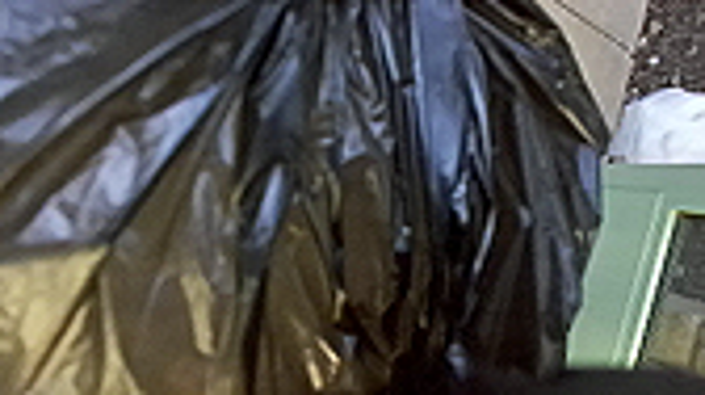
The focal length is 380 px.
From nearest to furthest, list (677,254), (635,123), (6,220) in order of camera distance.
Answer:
(6,220)
(677,254)
(635,123)

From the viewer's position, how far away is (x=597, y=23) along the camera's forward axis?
3.714ft

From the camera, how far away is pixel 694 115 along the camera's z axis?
1.19m

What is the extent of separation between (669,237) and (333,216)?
0.95 meters

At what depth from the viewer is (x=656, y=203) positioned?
0.82 meters

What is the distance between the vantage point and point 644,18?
1.22 meters

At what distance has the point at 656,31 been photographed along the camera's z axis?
1.31m

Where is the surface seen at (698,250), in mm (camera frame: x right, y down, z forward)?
(711, 108, 781)

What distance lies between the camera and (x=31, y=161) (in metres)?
0.11

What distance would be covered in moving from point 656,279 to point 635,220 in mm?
130

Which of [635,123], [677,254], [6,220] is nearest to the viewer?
[6,220]

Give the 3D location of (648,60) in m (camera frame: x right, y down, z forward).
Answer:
(1.012, -0.468, 1.300)

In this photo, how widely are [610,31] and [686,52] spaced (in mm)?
359

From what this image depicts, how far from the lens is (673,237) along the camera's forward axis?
2.619 feet

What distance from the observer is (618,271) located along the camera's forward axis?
0.85 metres

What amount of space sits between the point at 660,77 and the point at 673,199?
2.455 feet

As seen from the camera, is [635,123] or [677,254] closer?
[677,254]

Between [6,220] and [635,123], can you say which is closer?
[6,220]

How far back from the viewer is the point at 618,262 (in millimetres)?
859

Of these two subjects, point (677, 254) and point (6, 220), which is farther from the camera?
point (677, 254)

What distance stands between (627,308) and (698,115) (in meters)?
0.78

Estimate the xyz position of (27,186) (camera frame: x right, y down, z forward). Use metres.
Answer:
(-0.095, -0.003, 0.111)

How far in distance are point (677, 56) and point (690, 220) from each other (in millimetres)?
813
